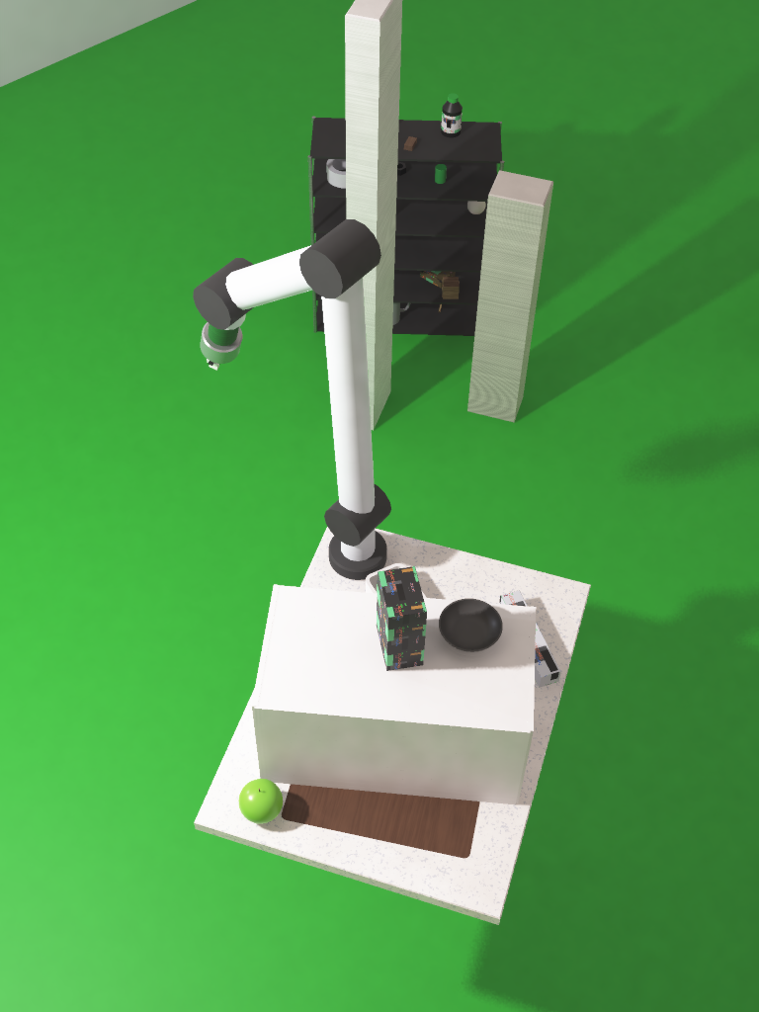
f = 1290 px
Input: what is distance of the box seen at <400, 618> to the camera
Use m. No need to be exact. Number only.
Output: 2.1
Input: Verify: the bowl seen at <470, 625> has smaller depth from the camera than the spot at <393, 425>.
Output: yes
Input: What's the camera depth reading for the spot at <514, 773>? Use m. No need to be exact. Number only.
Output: 2.3
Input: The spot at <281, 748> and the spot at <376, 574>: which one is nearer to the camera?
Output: spot at <281, 748>
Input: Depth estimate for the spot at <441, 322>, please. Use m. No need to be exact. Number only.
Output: 4.3
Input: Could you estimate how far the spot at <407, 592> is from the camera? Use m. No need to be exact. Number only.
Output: 2.2
